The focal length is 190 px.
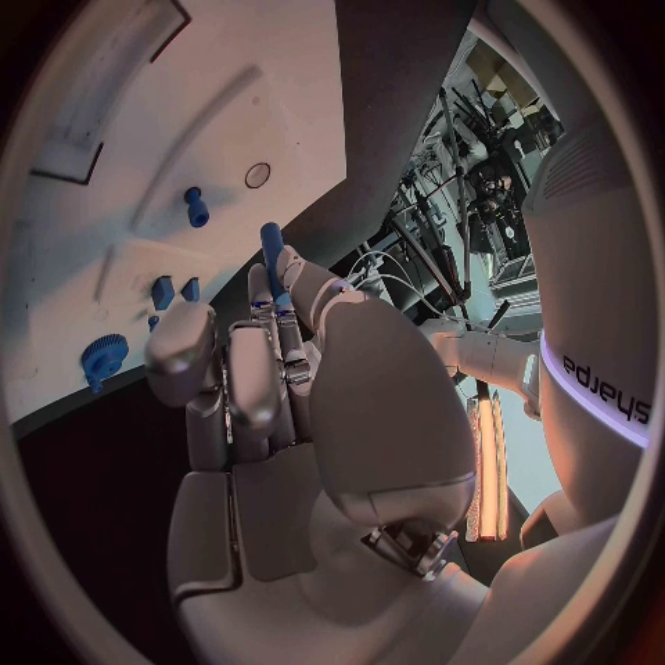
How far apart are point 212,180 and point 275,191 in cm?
6.8

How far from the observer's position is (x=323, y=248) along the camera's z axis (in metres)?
0.41

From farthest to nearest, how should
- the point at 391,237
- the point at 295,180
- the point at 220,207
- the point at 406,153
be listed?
the point at 391,237 > the point at 406,153 > the point at 295,180 > the point at 220,207

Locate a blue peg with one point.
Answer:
(272, 256)

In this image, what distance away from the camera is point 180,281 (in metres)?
0.16

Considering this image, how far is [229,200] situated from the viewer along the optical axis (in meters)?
0.12

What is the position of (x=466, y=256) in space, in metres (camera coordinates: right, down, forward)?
(0.489, -0.211, 0.531)

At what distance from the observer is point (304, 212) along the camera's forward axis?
0.23 meters

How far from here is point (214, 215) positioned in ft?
0.41

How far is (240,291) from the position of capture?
1.030 ft

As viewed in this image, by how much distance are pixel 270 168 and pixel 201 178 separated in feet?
0.19

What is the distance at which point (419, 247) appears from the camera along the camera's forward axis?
1.811 feet

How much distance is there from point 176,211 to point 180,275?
0.240ft

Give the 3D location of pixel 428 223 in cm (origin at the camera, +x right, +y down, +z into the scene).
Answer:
(38.1, -32.5, 59.7)

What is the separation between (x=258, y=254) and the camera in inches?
9.54

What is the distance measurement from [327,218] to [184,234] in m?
0.23

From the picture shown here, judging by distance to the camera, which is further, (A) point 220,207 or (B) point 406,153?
(B) point 406,153

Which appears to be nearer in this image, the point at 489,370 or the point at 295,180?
the point at 295,180
